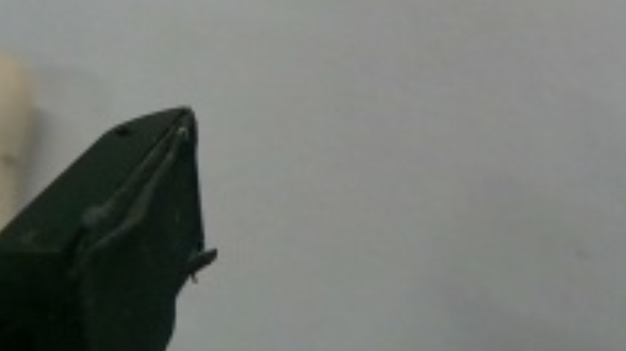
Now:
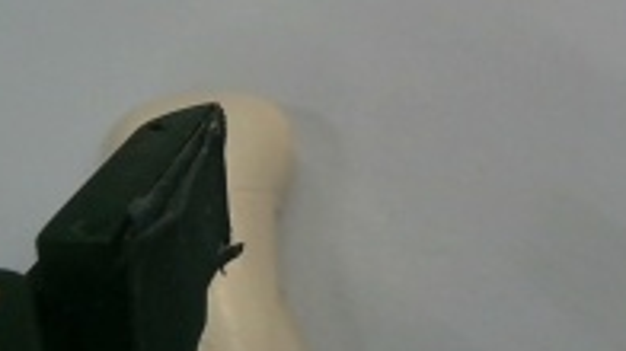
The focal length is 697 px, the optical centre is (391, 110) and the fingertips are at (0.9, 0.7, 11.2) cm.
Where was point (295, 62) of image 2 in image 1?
[46, 17]
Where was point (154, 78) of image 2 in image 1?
out of view
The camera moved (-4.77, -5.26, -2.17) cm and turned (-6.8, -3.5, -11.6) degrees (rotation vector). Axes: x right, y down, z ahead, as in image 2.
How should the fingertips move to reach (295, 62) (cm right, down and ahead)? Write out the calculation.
In image 1: (46, 17)
Lens distortion: small
With the camera's turn undone = (46, 17) rotated by (6.8, 3.5, 11.6) degrees = (122, -129)
Parallax in y = -129 − 62 = -191 px
Pixels from centre = -129 − 110 = -239 px
Depth = (focal length × move down − pixels from centre × move ahead) / parallax = (697 × (-5.26) − (-239) × (-2.17)) / (-191) = (-3666.22 − 518.63) / (-191) = -4184.85 / (-191) = 21.9 cm
Right of the camera = (x − centre x) × depth / focal length = (295 − 391) × 21.9 / 697 = -3.0 cm
Down from the camera = (y − centre y) × depth / focal length = (62 − 110) × 21.9 / 697 = -1.5 cm
Offset = (right, down, depth) − fingertips = (-3.0, -1.5, 21.9) − (0.9, 0.7, 11.2) = (-3.9, -2.2, 10.7) cm
Would closing now pinch that exact spot? no
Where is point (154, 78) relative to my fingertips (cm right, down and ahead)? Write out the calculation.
In image 1: out of view, so can't triangulate
Depth by eye ≈ 21.9 cm
Right of the camera = (x − centre x) × depth / focal length = (154 − 391) × 21.9 / 697 = -7.4 cm
Down from the camera = (y − centre y) × depth / focal length = (78 − 110) × 21.9 / 697 = -1.0 cm
Offset = (right, down, depth) − fingertips = (-7.4, -1.0, 21.9) − (0.9, 0.7, 11.2) = (-8.3, -1.7, 10.7) cm
Would closing now pinch that exact spot? no
